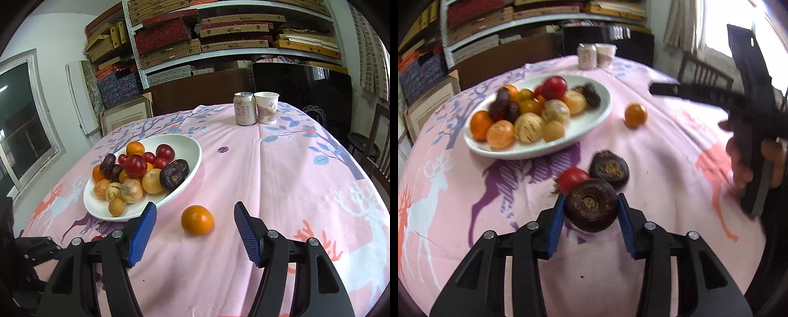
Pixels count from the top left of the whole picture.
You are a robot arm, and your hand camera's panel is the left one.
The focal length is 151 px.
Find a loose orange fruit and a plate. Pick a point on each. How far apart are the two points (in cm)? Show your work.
Loose orange fruit: at (197, 220), depth ≈ 16.0 cm
Plate: at (185, 152), depth ≈ 30.8 cm
Difference across the image ≈ 9.0 cm
Depth difference = 30.8 - 16.0 = 14.8 cm
Total distance = √(difference across the image² + depth difference²) = √(9.0² + 14.8²) = 17.3 cm
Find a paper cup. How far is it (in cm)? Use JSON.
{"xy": [266, 108], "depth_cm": 35.1}
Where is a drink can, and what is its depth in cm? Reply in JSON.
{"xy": [245, 108], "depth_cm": 37.3}
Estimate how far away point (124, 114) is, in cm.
124.3
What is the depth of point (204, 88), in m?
1.072
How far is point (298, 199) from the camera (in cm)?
16.7
